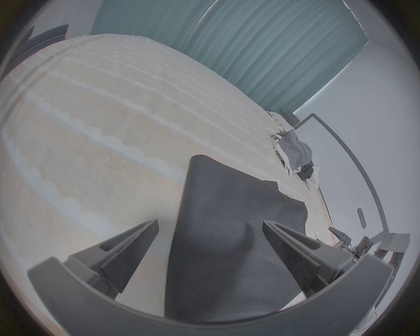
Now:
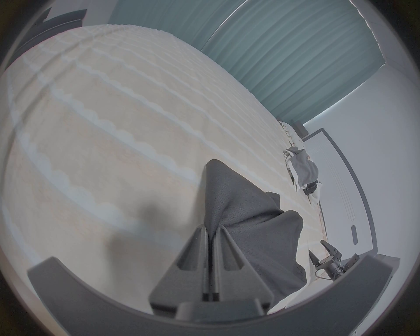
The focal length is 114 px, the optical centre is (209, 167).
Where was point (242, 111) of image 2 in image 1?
[214, 95]
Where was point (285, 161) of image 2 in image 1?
[272, 145]
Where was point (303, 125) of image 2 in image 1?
[293, 113]
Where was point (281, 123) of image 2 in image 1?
[269, 112]
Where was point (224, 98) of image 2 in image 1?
[191, 83]
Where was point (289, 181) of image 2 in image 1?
[278, 163]
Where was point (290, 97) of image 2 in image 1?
[276, 86]
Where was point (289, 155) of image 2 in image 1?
[276, 139]
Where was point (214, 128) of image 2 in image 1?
[166, 104]
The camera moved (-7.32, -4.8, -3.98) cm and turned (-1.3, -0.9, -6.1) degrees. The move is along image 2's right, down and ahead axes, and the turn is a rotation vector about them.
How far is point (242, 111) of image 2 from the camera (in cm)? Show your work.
In image 1: (214, 95)
Lens distortion: too large to triangulate
Depth by eye: about 40.5 cm
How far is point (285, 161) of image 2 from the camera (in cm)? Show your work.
In image 1: (272, 145)
Lens distortion: too large to triangulate
Depth by eye: about 47.9 cm
